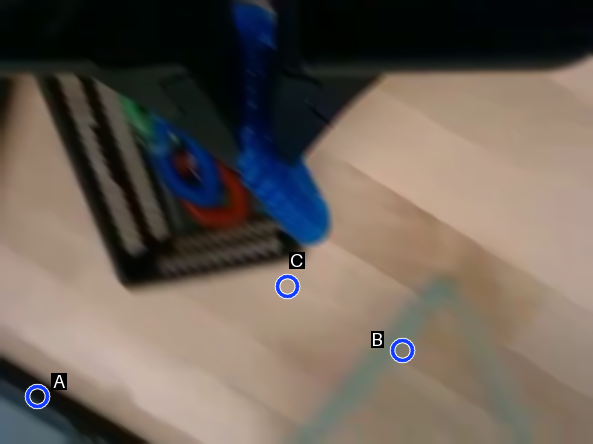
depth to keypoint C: 27 centimetres
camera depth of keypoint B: 27 centimetres
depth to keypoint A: 33 centimetres
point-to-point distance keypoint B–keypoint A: 30 centimetres
